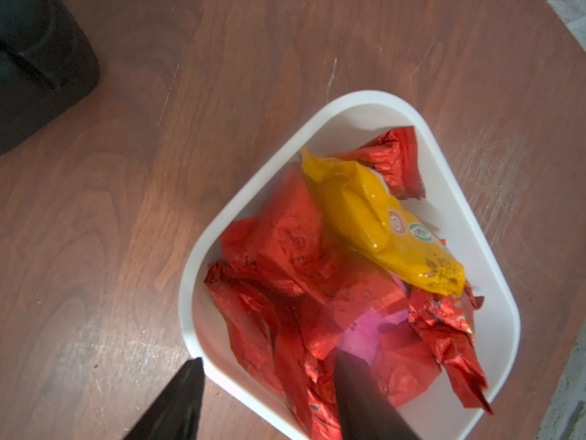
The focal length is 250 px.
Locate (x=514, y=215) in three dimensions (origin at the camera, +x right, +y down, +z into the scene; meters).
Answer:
(0.250, -0.004, 0.305)

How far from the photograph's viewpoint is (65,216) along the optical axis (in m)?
0.136

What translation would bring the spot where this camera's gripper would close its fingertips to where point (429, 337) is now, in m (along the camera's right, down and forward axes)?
(0.092, 0.015, 0.065)

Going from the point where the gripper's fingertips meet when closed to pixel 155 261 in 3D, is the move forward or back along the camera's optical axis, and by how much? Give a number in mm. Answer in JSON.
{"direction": "forward", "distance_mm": 65}

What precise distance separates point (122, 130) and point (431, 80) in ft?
0.831

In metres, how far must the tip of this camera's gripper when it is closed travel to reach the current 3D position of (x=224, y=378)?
0.041

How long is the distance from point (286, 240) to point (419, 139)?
0.332ft

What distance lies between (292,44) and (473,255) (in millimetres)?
192

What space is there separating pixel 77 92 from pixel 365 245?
163 millimetres

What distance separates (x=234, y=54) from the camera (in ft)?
0.541

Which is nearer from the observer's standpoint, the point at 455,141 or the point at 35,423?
the point at 35,423

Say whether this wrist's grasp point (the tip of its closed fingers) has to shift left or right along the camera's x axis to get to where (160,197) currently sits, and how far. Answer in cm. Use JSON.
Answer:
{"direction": "left", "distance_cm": 7.9}

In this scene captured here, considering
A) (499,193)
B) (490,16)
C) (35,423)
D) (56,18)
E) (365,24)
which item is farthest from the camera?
(499,193)

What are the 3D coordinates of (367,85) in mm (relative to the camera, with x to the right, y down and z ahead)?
(59, -101, 209)

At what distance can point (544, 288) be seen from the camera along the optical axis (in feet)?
1.140

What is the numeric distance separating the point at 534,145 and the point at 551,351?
0.277m

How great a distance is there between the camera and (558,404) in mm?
412

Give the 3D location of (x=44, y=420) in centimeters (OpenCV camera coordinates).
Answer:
(-16.4, 12.3, 14.3)

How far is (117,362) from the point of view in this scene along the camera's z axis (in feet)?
0.513

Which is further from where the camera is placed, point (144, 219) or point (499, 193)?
point (499, 193)

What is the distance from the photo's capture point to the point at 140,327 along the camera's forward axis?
0.160 meters

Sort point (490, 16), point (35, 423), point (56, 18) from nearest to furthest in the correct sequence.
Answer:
point (56, 18) → point (35, 423) → point (490, 16)

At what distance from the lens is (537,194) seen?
0.317 meters

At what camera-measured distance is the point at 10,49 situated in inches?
3.07

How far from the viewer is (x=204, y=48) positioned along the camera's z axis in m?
0.157

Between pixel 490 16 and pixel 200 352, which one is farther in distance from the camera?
pixel 490 16

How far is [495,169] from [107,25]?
1.168 ft
